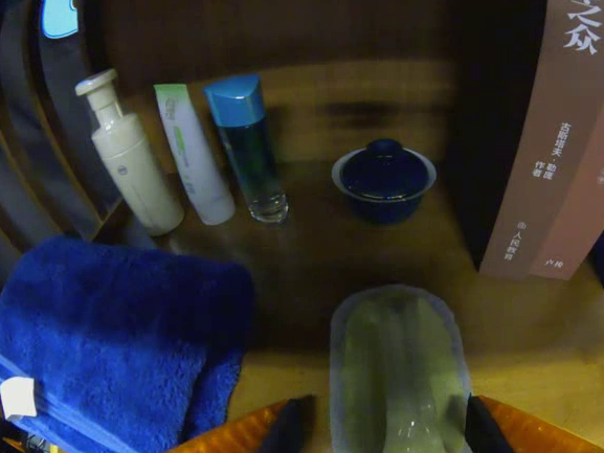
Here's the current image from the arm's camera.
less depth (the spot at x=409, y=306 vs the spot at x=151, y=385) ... The spot at x=151, y=385.
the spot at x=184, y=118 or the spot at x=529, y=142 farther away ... The spot at x=184, y=118.
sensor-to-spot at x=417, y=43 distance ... 24.0 cm.
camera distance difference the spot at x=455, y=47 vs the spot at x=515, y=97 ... 9.4 cm.
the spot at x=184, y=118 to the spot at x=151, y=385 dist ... 19.9 cm.
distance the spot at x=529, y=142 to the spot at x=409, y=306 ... 13.6 cm.
